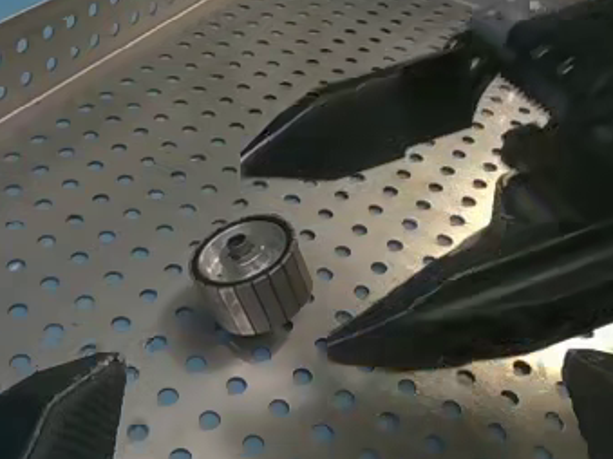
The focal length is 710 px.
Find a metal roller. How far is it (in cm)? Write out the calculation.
Location: (252, 273)
Edge pixels: (232, 222), (270, 329)
Size in the image = sqrt((270 - 232)^2 + (329 - 222)^2) = 114 px
Physical size: about 3.6 cm
Depth = focal length * physical size / size in the image = 710 * 3.6 / 114 = 22.4 cm
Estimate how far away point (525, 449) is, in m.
0.211
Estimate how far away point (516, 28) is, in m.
0.170
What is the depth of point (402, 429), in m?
0.212
